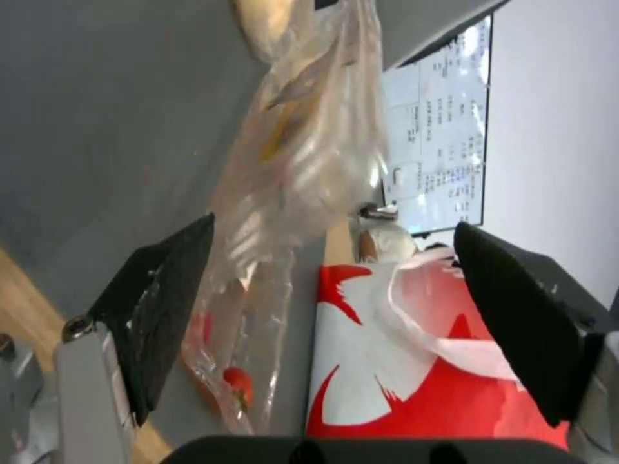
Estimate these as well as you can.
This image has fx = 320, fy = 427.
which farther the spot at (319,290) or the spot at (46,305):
The spot at (319,290)
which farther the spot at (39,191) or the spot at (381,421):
The spot at (381,421)
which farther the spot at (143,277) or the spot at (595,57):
The spot at (595,57)
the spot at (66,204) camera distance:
12.0 cm
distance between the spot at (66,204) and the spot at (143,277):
6.3 cm
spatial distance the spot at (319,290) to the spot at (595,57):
302.0 cm
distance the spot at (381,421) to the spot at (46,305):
28.4 cm
